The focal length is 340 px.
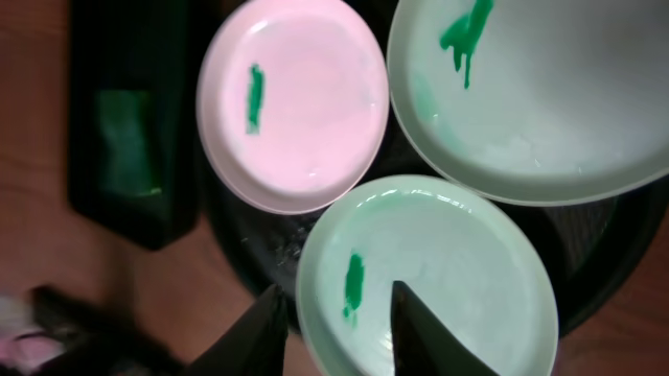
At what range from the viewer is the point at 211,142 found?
1.035 feet

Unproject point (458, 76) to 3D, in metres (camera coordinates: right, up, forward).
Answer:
(0.084, 0.073, 0.224)

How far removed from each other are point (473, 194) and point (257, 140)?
0.617 ft

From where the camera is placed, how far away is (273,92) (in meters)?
0.295

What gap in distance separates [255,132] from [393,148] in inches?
5.03

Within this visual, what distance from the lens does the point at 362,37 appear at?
9.62 inches

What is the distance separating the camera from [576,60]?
191 mm

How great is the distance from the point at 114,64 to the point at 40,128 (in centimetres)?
19.2

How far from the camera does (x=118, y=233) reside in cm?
39.9

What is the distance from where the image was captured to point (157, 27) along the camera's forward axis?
0.353 m

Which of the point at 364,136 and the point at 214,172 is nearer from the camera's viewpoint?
the point at 364,136

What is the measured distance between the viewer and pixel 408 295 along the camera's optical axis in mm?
83

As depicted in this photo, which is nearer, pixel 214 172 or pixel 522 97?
pixel 522 97

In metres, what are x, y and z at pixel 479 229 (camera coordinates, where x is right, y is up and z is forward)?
(0.100, -0.029, 0.228)

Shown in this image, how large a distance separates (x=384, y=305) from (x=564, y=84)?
19.5 centimetres

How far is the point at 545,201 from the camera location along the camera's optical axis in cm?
19.8

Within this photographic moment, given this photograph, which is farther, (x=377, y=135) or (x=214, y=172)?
(x=214, y=172)

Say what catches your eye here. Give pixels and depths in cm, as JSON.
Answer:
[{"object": "dirty plates", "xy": [439, 282], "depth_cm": 24.7}]
